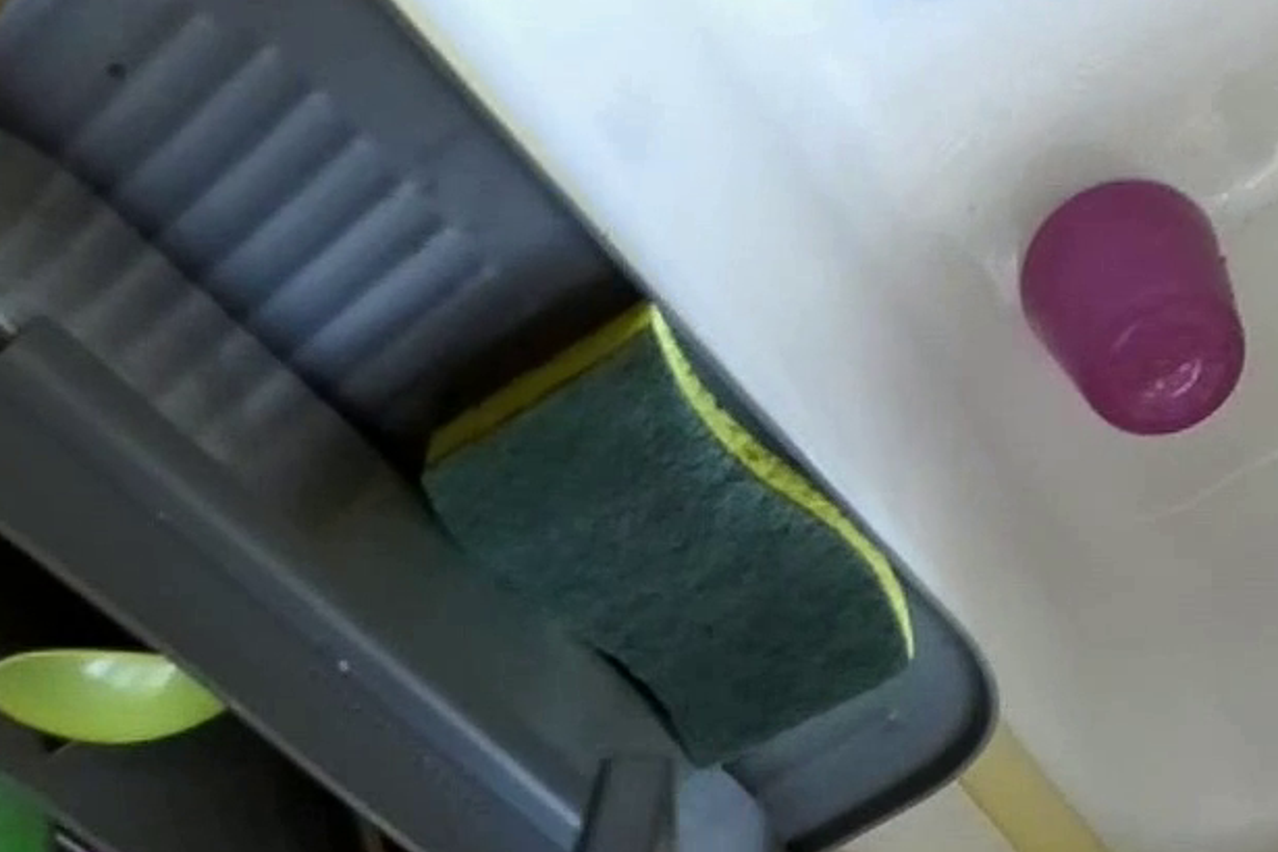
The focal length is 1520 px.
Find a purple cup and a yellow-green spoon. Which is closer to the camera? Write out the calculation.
Purple cup: pixel (1125, 285), depth ≈ 52.7 cm
Yellow-green spoon: pixel (100, 697), depth ≈ 28.6 cm
Comparison: 28.6 < 52.7
Answer: yellow-green spoon
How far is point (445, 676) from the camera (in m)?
0.335
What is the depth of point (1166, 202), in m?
0.564
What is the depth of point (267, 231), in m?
0.349
